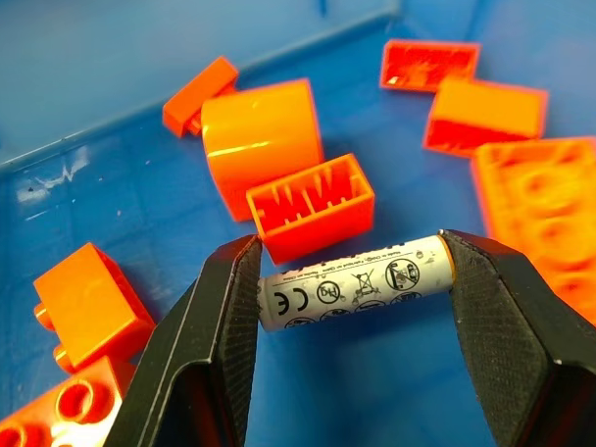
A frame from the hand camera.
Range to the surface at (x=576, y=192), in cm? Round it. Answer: Around 11 centimeters
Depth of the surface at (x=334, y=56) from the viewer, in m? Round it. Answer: Around 0.18 meters
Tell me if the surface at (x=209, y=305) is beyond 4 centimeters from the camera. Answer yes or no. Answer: Yes
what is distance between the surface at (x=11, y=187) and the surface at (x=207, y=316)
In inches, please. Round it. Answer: Around 6 inches
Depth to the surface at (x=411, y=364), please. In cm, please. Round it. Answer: Around 11 centimeters
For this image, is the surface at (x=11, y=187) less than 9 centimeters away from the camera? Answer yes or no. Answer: No
